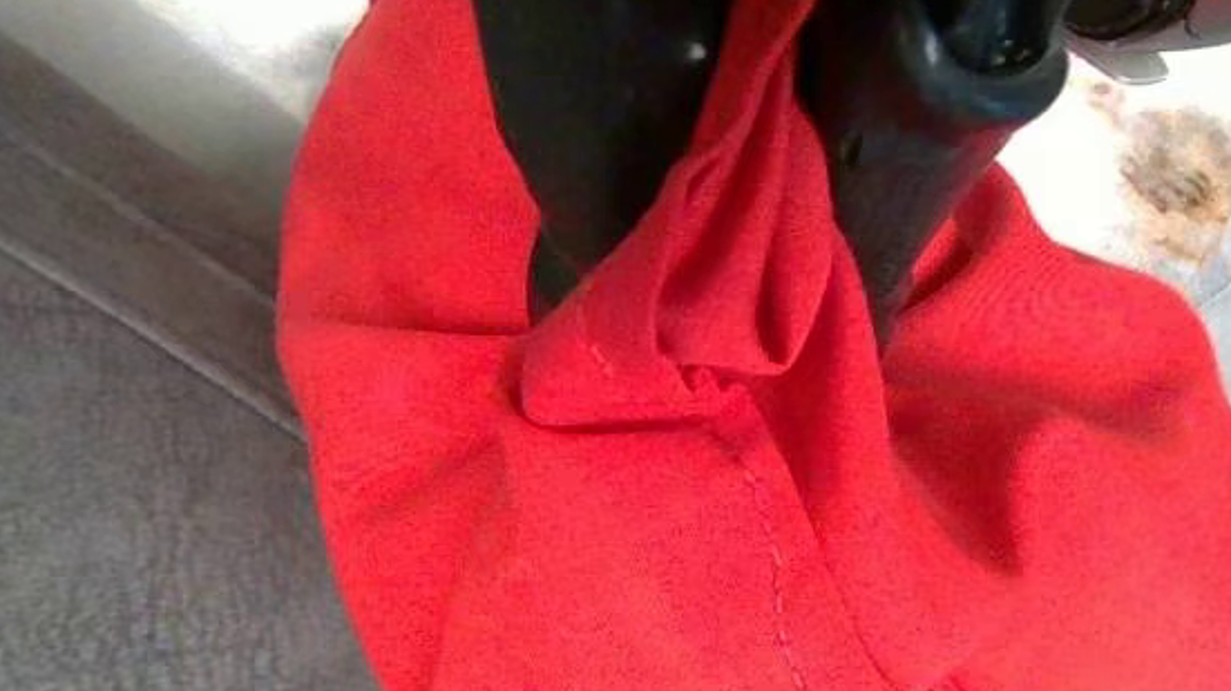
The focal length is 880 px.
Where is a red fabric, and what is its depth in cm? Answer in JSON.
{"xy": [959, 627], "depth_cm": 8.1}
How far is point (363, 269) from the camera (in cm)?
12.0
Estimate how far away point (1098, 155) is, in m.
0.740
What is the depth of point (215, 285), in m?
0.194
